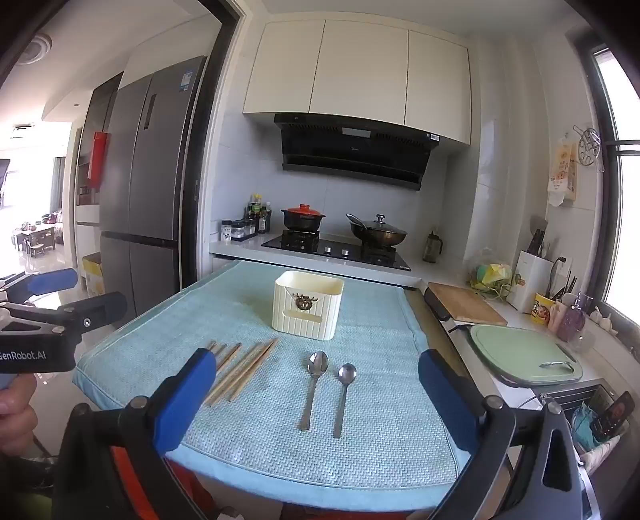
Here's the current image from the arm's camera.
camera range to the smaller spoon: 423 mm.
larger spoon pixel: <318, 363>
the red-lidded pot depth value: 1282 mm.
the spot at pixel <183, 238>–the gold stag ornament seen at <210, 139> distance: No gold stag ornament in this image.
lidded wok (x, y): <378, 232>
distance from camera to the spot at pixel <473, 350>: 477 mm.
